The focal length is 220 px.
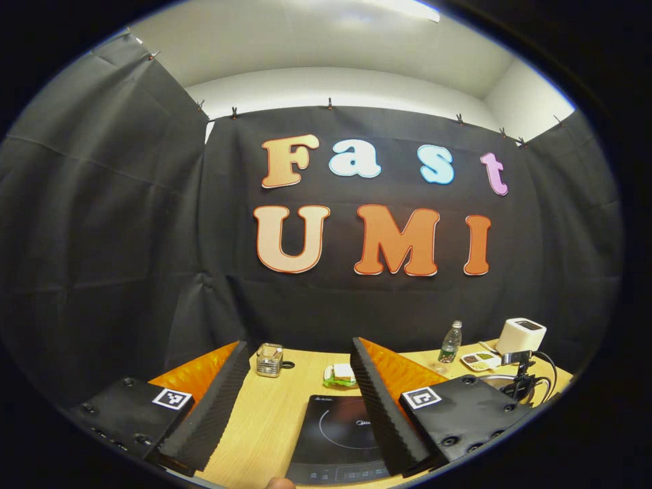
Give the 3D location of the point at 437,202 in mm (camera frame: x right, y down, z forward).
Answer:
(500, -212, 864)

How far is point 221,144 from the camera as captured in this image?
894 millimetres

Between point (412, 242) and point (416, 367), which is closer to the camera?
point (416, 367)

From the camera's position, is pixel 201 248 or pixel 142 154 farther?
pixel 201 248

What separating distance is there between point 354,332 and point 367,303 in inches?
5.94

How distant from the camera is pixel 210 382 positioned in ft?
0.25

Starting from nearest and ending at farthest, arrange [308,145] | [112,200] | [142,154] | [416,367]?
[416,367], [112,200], [142,154], [308,145]

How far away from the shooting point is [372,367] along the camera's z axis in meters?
0.10

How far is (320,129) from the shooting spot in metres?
0.92

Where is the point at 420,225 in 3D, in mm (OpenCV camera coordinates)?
(402, -89, 854)

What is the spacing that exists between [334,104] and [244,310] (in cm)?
126.2

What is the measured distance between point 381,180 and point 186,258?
88.9cm

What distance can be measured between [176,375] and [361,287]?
81.2 centimetres

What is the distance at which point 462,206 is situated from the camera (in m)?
0.86

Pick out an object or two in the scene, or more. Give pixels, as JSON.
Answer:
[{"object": "induction cooktop", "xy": [337, 435]}]

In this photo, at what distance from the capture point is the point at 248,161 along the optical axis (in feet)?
2.98

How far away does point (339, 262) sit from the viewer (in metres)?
0.86

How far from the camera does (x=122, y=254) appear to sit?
422mm
